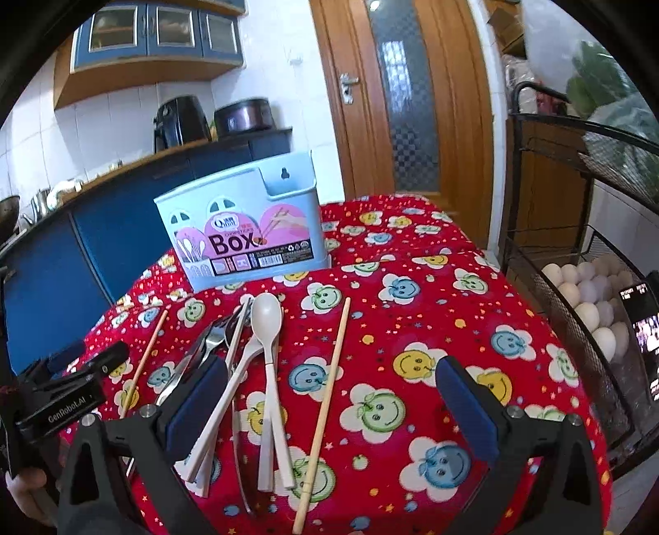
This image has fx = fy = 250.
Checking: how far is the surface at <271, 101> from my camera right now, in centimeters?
117.9 cm
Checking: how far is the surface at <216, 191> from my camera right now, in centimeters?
22.5 cm
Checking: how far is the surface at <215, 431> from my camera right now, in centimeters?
13.1 cm
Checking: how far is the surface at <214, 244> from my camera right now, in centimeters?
25.8 cm
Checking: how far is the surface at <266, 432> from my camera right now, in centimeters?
13.3 cm
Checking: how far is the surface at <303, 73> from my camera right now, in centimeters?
103.7 cm
